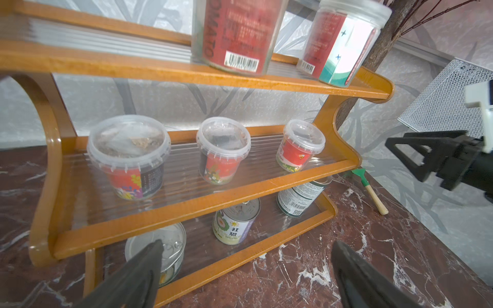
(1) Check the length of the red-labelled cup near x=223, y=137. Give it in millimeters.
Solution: 85 millimeters.
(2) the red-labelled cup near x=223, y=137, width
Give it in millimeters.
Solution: 59 millimeters.
